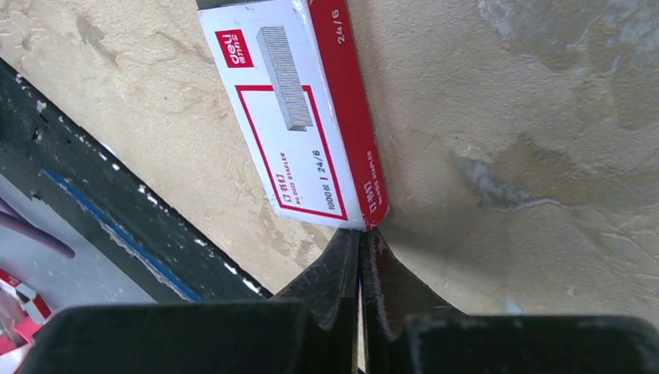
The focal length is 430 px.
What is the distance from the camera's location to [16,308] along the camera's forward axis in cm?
64.7

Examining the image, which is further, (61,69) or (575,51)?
(61,69)

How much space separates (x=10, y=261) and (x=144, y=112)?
448 millimetres

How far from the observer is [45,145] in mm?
262

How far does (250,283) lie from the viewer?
0.736 feet

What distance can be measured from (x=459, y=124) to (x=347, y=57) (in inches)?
1.29

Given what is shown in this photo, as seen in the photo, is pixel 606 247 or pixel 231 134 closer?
pixel 606 247

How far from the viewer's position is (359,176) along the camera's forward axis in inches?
4.74

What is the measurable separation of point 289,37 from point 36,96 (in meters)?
0.194

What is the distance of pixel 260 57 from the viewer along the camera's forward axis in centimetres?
11.0

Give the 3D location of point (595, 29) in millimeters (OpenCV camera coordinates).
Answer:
(51, -30, 78)

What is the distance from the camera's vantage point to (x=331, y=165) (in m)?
0.118

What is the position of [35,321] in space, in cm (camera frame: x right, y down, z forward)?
(-38.3, 17.5, 59.5)

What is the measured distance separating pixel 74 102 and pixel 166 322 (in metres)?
0.222

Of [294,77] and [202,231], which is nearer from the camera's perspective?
[294,77]

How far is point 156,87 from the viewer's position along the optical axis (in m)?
0.172

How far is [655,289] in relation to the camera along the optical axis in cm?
10.2
